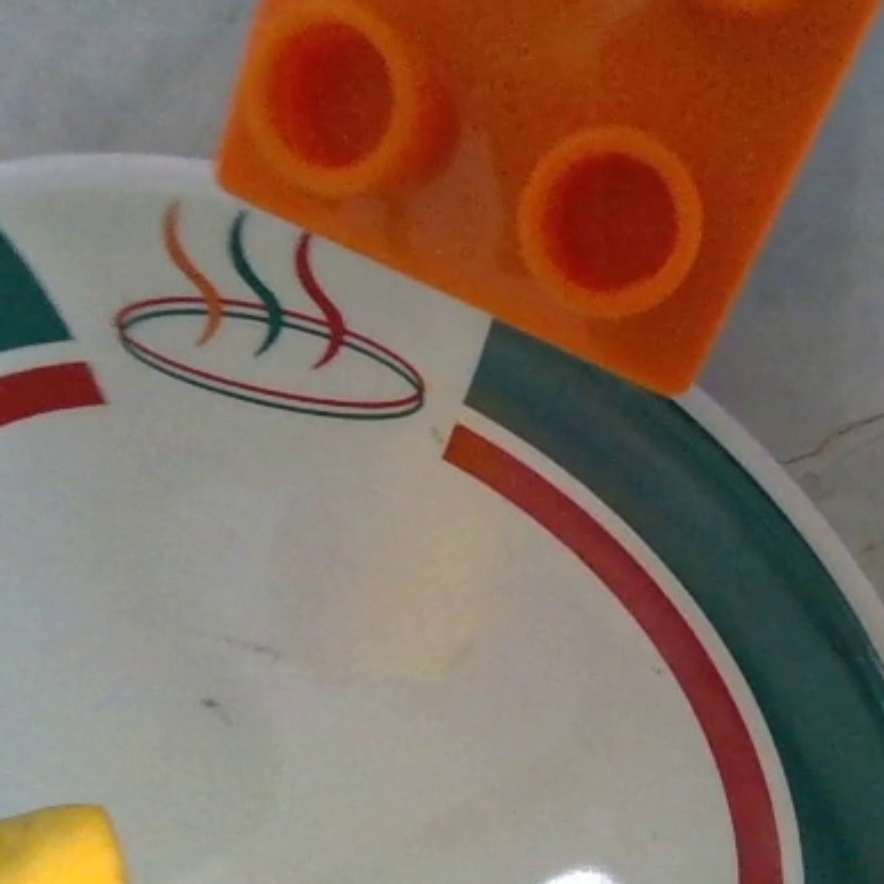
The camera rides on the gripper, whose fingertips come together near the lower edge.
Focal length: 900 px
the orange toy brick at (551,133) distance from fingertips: 7 cm
